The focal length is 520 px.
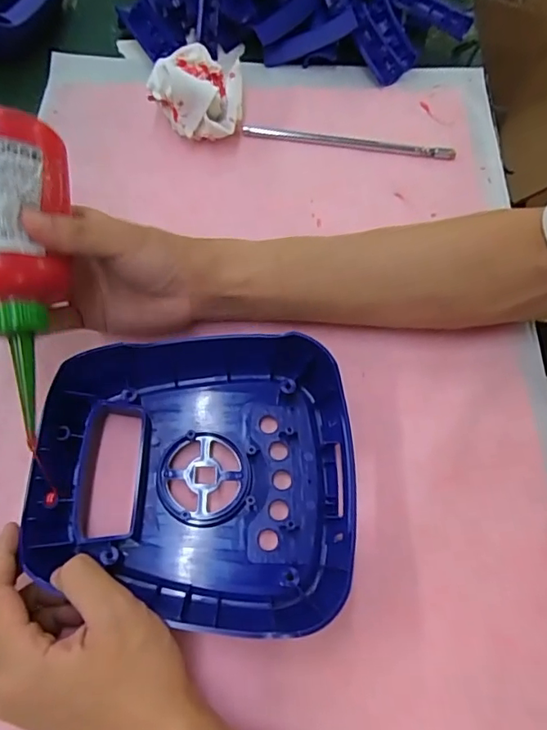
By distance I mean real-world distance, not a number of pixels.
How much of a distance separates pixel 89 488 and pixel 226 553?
9.4 centimetres

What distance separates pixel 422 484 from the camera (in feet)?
1.055

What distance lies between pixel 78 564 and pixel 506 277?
0.296m

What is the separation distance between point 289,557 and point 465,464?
125mm

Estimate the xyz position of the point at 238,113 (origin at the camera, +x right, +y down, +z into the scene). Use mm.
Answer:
(-31, -208, 432)

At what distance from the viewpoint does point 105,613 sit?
225 mm

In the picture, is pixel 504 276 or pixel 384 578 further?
pixel 504 276

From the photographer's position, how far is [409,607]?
11.53 inches

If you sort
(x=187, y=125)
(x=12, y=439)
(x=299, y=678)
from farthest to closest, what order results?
(x=187, y=125), (x=12, y=439), (x=299, y=678)

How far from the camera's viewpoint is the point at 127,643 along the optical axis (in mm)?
222

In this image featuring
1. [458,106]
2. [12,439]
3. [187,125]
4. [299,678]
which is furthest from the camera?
[458,106]

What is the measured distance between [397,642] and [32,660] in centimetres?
18.8

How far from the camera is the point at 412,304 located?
34.7 centimetres

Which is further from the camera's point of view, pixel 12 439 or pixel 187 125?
pixel 187 125

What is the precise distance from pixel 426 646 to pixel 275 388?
170 millimetres

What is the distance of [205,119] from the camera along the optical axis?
41.3cm

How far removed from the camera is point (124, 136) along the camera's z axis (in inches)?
17.55

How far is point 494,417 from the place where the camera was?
0.349 metres

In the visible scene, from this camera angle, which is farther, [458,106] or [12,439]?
[458,106]

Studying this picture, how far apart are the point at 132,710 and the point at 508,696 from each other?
192 millimetres

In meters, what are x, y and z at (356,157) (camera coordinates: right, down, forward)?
(0.068, -0.176, 0.450)

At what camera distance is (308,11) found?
0.500 m

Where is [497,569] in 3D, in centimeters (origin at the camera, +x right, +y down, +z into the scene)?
(12.5, 11.6, 30.1)
